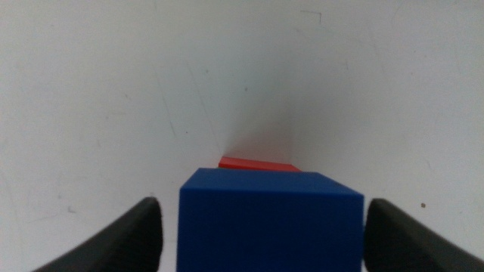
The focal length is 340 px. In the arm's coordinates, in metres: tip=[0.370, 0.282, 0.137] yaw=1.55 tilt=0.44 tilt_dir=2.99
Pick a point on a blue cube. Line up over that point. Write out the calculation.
Blue cube: pixel (268, 221)
Where the gripper would land: (253, 221)
Error right in the image ≈ 0.006 m
Error up in the image ≈ 0.000 m
Image right, in the arm's axes = (cos(yaw), sin(yaw)) = (cos(1.55), sin(1.55)) = (0.021, 1.000)
Image up, in the arm's axes = (-sin(yaw), cos(yaw)) = (-1.000, 0.021)
Move = error right * image right + error up * image up = 0.006 * (0.021, 1.000) + 0.000 * (-1.000, 0.021) = (0.000, 0.006) m
Goal = tip + move = (0.370, 0.282) + (0.000, 0.006) = (0.370, 0.288) m
Length of the move = sqrt(0.000^2 + 0.006^2) = 0.006 m
Lined up before moving (within 0.02 m)? 0.006 < 0.02, so yes
